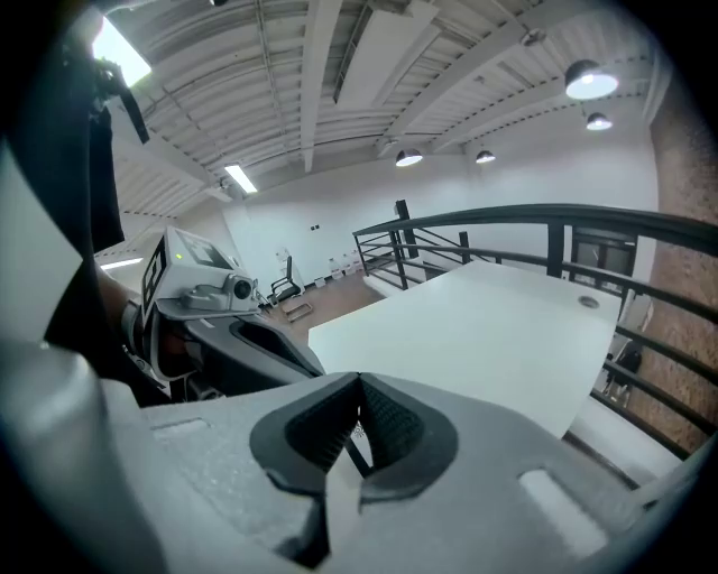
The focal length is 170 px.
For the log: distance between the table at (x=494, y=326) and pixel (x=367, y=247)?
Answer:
304 cm
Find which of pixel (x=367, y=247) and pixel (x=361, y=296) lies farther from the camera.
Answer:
pixel (x=367, y=247)
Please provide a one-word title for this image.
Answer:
Gripper
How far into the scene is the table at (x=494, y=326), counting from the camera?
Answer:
33 cm
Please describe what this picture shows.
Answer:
A fisheye view shows gripper jaws in the foreground, a second device with a small camera to the left, and a plain white tabletop beside a dark railing in a bright room.
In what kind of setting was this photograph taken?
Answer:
It was taken in an indoor room with white walls, a beamed ceiling and a dark railing.
